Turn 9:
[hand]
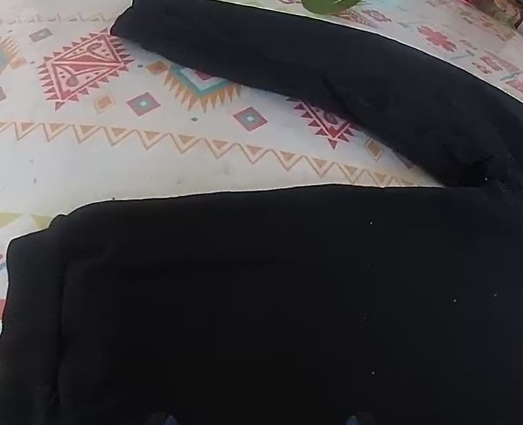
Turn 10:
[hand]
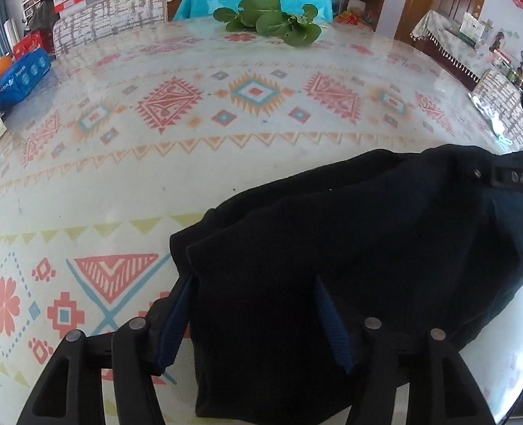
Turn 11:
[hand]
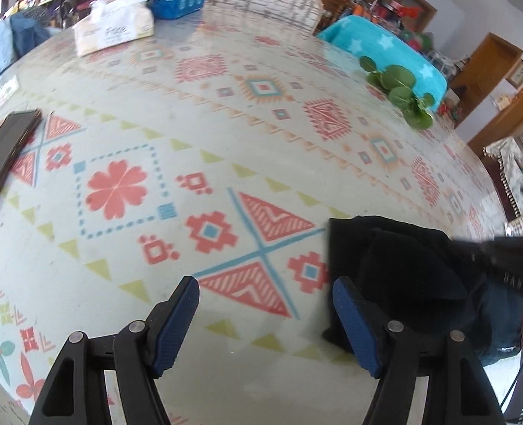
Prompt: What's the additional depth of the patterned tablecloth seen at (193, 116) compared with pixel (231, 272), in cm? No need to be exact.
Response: 6 centimeters.

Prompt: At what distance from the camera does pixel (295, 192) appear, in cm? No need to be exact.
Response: 20 centimeters.

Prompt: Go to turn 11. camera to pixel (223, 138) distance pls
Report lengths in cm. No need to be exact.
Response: 21 centimeters.

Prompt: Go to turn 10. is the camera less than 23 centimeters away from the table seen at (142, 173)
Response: Yes.

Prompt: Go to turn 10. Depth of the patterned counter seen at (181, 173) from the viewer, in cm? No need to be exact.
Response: 17 centimeters.

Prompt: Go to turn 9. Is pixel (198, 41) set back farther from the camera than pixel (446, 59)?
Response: No.

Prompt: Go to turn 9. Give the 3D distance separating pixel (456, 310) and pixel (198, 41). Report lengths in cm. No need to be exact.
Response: 25 centimeters.

